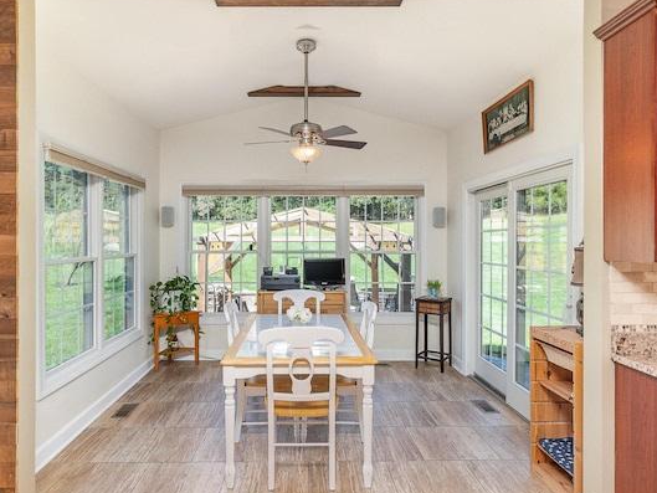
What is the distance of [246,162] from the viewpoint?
5.04m

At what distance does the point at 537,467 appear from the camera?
8.69 ft

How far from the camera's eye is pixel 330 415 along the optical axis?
7.86 feet

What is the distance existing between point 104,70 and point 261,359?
2488 mm

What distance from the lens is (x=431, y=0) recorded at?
2.63m

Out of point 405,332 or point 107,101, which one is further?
point 405,332

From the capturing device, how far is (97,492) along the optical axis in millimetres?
2348

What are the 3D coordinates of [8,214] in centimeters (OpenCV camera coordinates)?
(-144, -15, 188)

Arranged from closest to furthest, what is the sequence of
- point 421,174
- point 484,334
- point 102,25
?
1. point 102,25
2. point 484,334
3. point 421,174

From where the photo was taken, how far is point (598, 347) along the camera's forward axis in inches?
81.8

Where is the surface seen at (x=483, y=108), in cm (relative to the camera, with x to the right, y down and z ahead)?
(146, -130, 416)

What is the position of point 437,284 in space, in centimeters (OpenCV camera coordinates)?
(120, 43, 484)

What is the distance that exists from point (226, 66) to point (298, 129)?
3.11 ft

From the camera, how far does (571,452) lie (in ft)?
8.33

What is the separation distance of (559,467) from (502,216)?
211 cm

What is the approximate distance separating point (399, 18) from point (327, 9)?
1.56 feet

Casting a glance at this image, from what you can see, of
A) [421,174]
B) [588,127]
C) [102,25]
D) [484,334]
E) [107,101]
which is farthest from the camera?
[421,174]

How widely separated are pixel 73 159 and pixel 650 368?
3.49 m

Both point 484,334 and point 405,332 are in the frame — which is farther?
point 405,332

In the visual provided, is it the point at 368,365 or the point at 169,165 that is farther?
the point at 169,165

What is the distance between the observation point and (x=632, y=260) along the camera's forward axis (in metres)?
1.88

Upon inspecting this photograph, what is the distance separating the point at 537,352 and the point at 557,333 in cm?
20

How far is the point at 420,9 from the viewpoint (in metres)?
2.74
